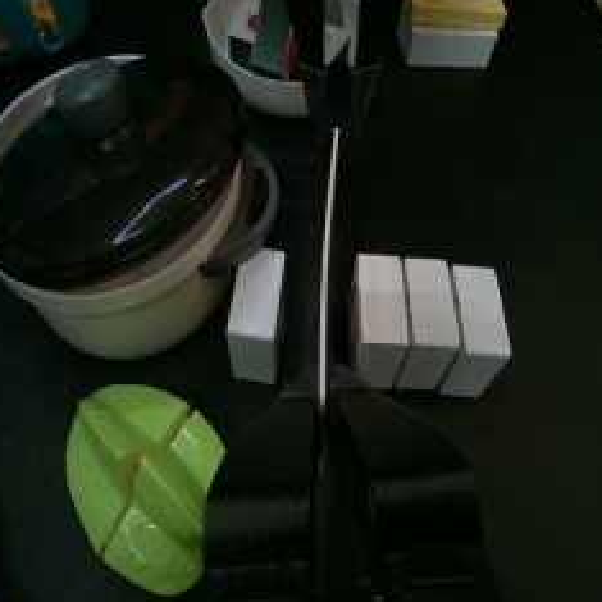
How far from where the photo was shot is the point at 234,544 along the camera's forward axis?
2.76 inches

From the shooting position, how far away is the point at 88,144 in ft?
0.585

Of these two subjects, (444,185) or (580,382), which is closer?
(580,382)

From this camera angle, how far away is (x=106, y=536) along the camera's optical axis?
15.6 centimetres

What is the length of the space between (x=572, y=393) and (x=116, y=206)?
25.1 cm

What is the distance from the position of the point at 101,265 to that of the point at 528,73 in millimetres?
380

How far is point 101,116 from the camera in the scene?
0.172 meters

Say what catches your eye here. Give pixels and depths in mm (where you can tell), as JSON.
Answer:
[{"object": "thin knife blade", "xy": [329, 234]}, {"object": "black lid", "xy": [111, 193], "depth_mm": 167}, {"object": "green leaf toy", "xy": [144, 490], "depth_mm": 153}]

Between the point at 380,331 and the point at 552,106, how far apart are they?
272 millimetres

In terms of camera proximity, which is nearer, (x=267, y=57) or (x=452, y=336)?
(x=452, y=336)

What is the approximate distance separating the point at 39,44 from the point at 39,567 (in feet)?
0.999

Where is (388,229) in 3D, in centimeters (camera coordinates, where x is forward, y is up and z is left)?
(27.6, 3.7, -6.0)

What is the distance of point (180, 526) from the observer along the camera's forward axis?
151 millimetres

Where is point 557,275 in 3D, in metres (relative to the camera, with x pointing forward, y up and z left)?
(0.264, 0.013, -0.172)

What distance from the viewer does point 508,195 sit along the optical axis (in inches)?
11.53

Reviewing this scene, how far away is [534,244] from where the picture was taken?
274mm

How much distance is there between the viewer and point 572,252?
0.272 meters

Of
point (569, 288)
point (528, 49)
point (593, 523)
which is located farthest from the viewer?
point (528, 49)
